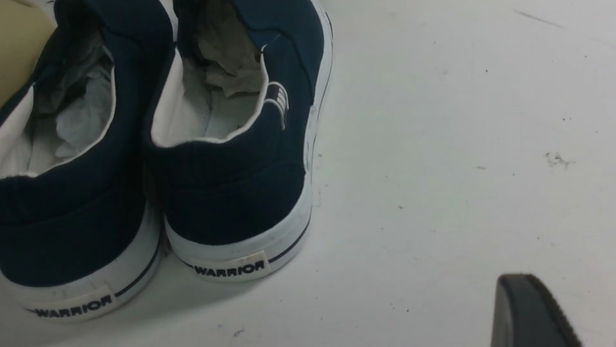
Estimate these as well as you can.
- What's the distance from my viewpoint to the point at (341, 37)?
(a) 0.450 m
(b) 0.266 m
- (a)
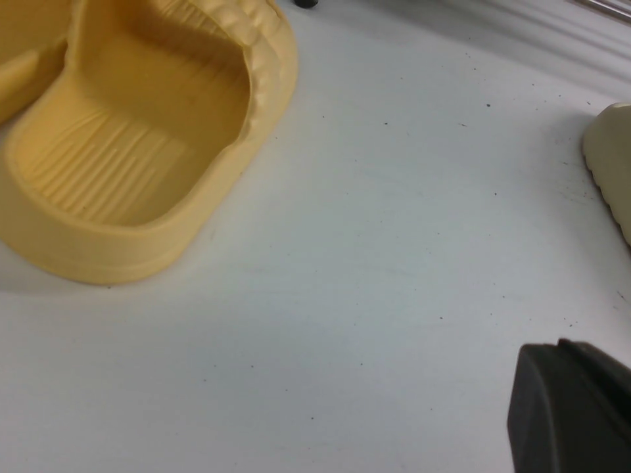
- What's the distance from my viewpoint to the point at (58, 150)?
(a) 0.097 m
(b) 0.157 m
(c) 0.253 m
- (c)
